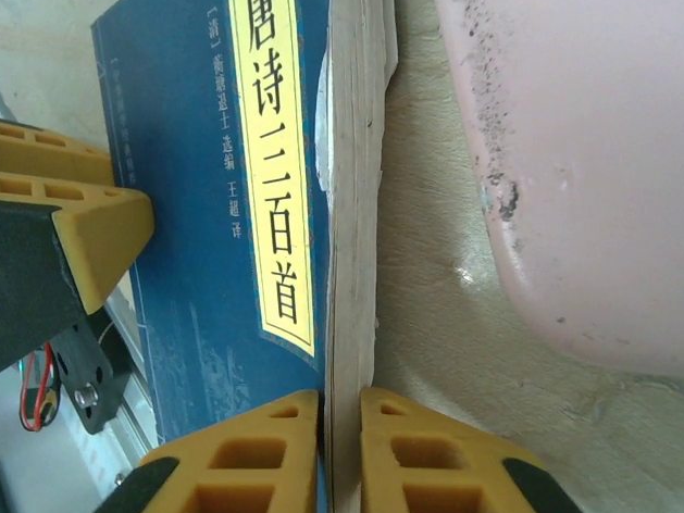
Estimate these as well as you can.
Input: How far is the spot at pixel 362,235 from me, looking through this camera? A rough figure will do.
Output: roughly 9 centimeters
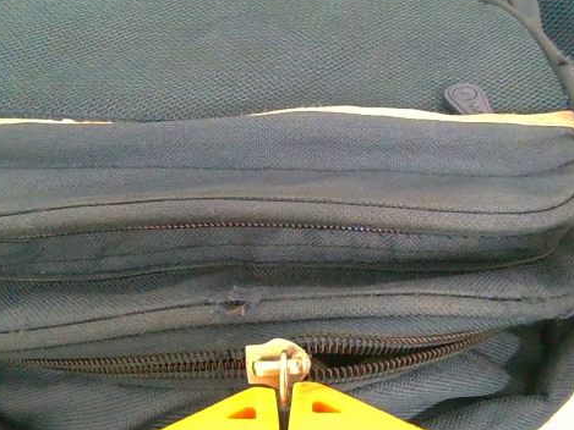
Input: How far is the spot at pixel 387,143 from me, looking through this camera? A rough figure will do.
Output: roughly 14 centimeters
